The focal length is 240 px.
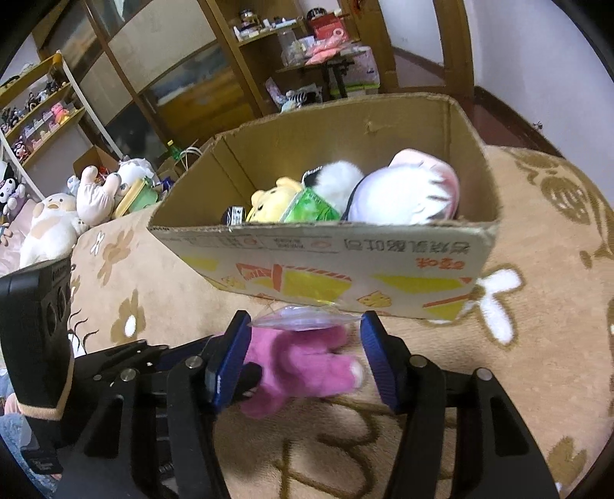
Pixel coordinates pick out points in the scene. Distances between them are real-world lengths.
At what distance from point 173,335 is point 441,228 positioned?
0.891 ft

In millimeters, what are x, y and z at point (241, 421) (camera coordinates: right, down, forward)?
(-54, 138, 156)

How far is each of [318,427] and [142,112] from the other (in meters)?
1.69

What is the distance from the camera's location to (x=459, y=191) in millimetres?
154

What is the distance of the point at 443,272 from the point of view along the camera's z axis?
102mm

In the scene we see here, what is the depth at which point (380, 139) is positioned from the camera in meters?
0.19

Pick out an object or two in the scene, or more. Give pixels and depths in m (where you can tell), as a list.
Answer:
- yellow plush (269, 200): 0.229 m
- green packet (311, 209): 0.185 m
- white fluffy toy (340, 180): 0.212 m
- clear plastic tag (303, 319)
- white-and-pink plush (407, 192): 0.108 m

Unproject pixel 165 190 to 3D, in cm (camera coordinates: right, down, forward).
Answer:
(-60.9, -28.0, 87.3)

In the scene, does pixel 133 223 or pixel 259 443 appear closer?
pixel 259 443

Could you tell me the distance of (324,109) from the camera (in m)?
0.18

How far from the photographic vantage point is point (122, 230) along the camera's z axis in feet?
1.52

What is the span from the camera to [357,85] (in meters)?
1.07

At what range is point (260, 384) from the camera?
0.14 meters

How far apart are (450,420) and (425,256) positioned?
0.12m

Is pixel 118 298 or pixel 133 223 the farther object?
pixel 133 223

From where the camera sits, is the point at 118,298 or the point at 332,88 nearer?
the point at 118,298

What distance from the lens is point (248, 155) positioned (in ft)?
0.83

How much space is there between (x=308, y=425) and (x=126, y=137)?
6.750ft
